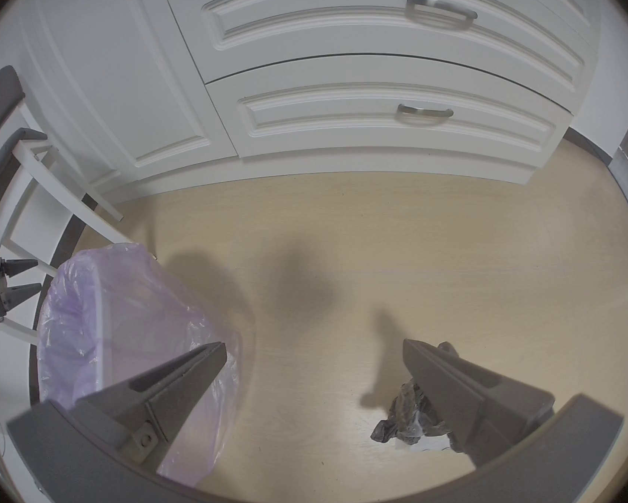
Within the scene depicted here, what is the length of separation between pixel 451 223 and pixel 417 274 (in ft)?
0.493

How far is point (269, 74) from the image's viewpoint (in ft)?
0.812

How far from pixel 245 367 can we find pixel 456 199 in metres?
0.548

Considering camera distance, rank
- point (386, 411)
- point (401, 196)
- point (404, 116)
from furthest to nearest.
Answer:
point (401, 196), point (404, 116), point (386, 411)

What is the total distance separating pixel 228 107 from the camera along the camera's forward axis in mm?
299

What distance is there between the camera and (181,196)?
512 mm

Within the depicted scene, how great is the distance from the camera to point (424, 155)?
0.372 meters

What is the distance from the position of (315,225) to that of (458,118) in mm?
364

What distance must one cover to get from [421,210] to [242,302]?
407 millimetres

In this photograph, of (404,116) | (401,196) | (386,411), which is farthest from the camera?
(401,196)

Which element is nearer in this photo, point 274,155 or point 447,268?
point 447,268

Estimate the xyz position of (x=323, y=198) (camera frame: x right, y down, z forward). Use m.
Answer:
(0.021, -0.117, 0.423)

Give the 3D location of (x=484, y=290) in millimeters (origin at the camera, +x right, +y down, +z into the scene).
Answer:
(312, 71, 281)

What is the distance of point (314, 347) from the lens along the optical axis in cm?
28.5

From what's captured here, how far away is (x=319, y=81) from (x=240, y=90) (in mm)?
144

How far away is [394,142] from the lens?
350mm

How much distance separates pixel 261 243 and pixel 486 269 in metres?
0.454

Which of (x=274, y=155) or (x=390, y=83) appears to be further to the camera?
(x=274, y=155)

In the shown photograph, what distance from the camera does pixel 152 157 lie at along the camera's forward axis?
1.296ft

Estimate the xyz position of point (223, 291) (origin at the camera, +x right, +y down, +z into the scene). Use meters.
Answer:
(-0.176, 0.079, 0.349)

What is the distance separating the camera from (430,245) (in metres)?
0.337

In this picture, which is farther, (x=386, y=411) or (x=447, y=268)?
(x=447, y=268)

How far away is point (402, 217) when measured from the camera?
37.3cm
